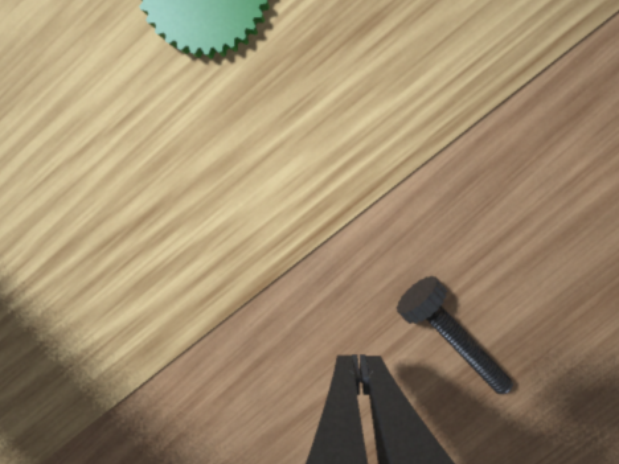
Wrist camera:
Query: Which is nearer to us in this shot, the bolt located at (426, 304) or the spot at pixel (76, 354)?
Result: The bolt located at (426, 304).
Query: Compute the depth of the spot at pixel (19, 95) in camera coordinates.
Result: Roughly 179 millimeters.
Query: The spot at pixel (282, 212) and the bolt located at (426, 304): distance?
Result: Roughly 77 millimeters.
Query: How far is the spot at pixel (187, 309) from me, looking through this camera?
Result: Roughly 191 millimeters.
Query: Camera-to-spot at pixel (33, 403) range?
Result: Roughly 204 millimeters.
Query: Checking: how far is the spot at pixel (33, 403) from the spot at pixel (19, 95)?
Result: Roughly 157 millimeters.
